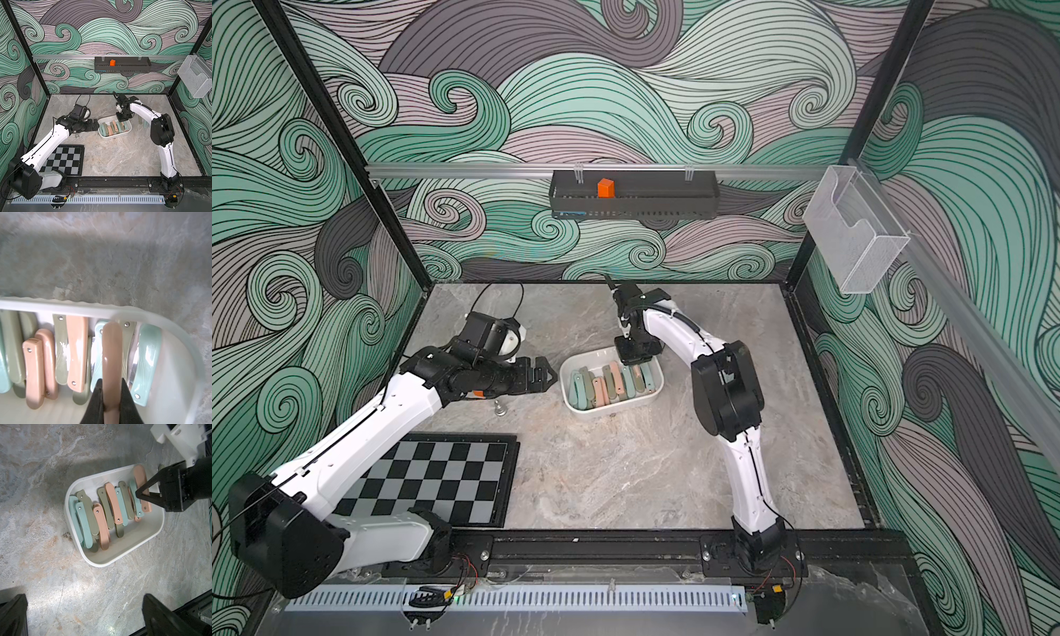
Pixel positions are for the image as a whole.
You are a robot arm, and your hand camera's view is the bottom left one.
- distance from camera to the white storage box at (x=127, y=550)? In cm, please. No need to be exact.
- ~26cm
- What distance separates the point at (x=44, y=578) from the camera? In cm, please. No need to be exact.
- ~23cm
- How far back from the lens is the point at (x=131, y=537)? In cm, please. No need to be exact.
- ~32cm
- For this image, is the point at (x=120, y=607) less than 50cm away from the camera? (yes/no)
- yes
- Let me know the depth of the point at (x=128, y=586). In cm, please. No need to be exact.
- ~35cm
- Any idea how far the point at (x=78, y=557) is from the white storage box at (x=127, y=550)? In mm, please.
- ~110mm
